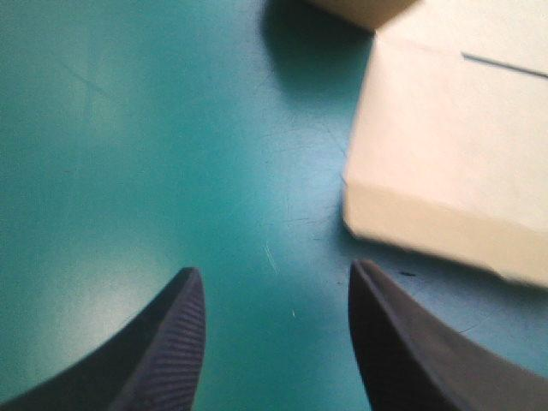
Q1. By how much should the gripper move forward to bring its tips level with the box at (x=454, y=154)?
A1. Ignoring sideways offset, the box at (x=454, y=154) is ahead of the fingertips along the gripper's axis by 171 mm.

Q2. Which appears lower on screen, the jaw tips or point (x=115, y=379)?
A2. In the camera image, point (x=115, y=379) appears lower than the jaw tips.

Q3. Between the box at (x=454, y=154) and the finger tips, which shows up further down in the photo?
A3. The finger tips are further down in the photo.

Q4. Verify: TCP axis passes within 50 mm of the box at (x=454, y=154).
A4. No

